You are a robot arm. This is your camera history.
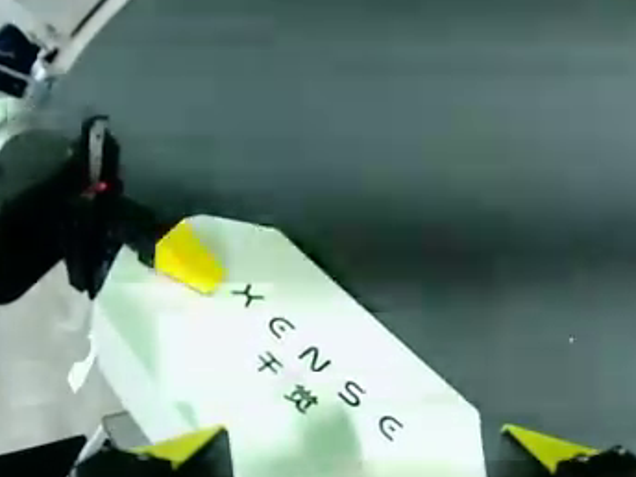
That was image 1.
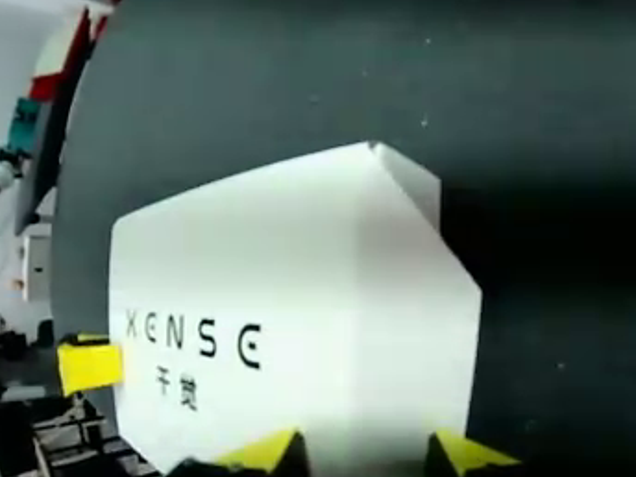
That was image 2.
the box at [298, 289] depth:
12 centimeters.
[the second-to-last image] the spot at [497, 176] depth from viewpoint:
28 centimeters.
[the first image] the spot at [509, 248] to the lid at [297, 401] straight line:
19 centimeters.
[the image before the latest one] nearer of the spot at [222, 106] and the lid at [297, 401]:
The lid at [297, 401].
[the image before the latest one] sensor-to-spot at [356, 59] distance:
34 centimeters.
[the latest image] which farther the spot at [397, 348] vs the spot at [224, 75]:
The spot at [224, 75].
